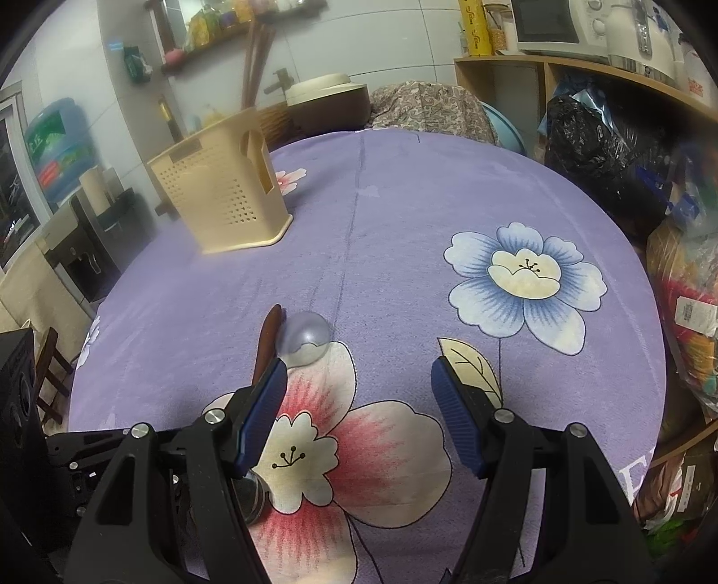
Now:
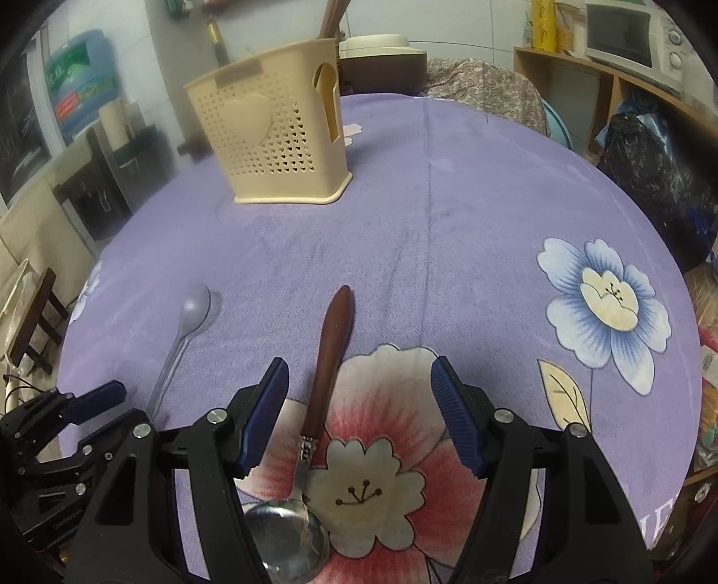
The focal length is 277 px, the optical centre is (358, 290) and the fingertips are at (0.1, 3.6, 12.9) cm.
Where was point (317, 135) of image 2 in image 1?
[252, 190]
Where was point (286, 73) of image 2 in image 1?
[218, 146]
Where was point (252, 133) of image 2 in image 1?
[204, 197]
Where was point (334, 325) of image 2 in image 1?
[268, 334]
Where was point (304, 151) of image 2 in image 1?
[246, 205]
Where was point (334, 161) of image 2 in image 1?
[270, 208]
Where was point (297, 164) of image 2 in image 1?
[243, 216]
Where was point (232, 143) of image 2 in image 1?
[190, 206]
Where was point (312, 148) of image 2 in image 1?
[250, 202]
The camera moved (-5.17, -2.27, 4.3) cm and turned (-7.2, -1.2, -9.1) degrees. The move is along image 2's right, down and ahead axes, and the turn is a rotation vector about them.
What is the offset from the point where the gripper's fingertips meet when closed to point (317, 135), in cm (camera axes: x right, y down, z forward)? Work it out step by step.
Same point in image 1: (252, 190)
Lens distortion: too large to triangulate
Depth by eye ≈ 20.1 cm
Right of the camera ≈ -3.5 cm
Down from the camera ≈ -12.8 cm
From the fingertips = (right, down, depth) - fingertips = (-3.5, -12.8, 20.1) - (0.1, 3.6, 12.9) = (-3.6, -16.4, 7.2) cm
Between the fingers? no
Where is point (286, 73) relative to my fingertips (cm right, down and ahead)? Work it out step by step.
Same point in image 1: (218, 146)
Lens distortion: too large to triangulate
Depth by eye ≈ 15.5 cm
Right of the camera ≈ -5.5 cm
Down from the camera ≈ -16.4 cm
From the fingertips = (right, down, depth) - fingertips = (-5.5, -16.4, 15.5) - (0.1, 3.6, 12.9) = (-5.6, -20.0, 2.6) cm
Between the fingers? no
